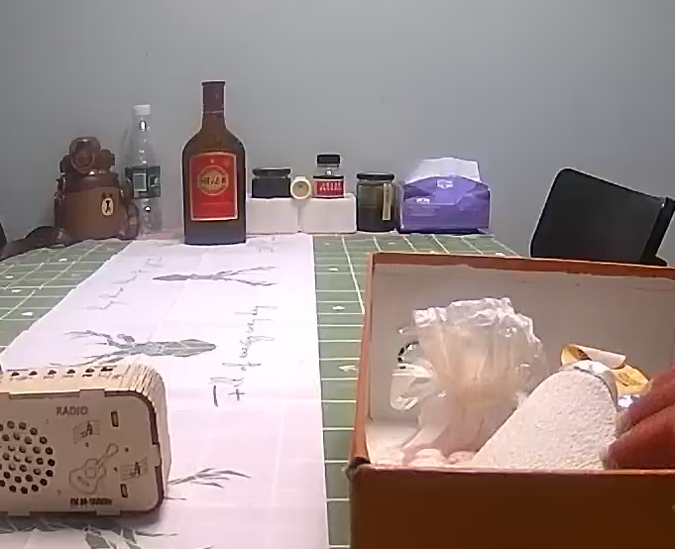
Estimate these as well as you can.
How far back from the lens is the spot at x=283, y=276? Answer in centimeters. Somewhere near 92.4 cm.
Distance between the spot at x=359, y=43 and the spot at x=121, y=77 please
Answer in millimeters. I'd say 417 mm.
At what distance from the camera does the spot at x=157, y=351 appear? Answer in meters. The camera is 0.638 m from the spot at x=157, y=351.
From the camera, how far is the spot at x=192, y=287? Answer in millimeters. It's about 871 mm away.
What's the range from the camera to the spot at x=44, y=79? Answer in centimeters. Approximately 124.2 cm.
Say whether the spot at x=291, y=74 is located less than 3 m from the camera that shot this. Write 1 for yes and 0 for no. 1
